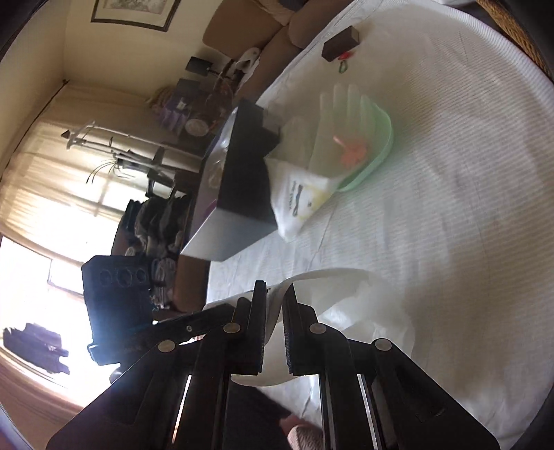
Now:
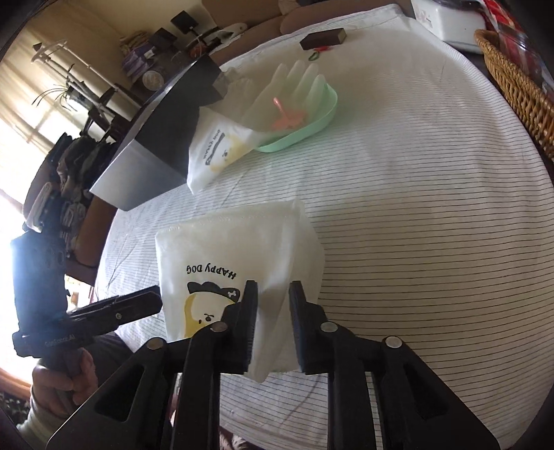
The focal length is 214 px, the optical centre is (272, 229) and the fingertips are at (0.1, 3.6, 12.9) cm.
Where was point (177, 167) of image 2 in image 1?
[263, 218]
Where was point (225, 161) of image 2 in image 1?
[312, 210]
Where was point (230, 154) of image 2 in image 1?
[314, 203]
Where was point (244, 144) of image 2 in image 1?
[324, 192]
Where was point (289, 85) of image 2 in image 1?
[339, 114]
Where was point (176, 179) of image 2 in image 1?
[264, 228]
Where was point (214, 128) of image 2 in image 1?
[289, 179]
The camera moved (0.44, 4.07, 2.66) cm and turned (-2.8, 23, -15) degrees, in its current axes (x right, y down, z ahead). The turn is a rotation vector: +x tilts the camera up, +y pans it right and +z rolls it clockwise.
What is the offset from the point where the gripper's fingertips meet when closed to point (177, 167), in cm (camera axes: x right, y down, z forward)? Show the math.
Same point in image 1: (263, 218)
Lens distortion: too large to triangulate
Estimated depth ≈ 29.7 cm
Right of the camera ≈ -14.8 cm
Down from the camera ≈ -9.7 cm
Offset = (right, down, depth) - fingertips = (-14.8, -9.7, 29.7) - (0.1, 3.6, 12.9) = (-14.9, -13.3, 16.8) cm
Would the fingertips close on that exact spot? no
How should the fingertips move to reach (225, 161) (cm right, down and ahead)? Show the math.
Same point in image 1: (312, 210)
Lens distortion: too large to triangulate
Estimated depth ≈ 23.2 cm
Right of the camera ≈ -5.4 cm
Down from the camera ≈ -7.9 cm
Offset = (right, down, depth) - fingertips = (-5.4, -7.9, 23.2) - (0.1, 3.6, 12.9) = (-5.5, -11.5, 10.3) cm
Would the fingertips close on that exact spot? no
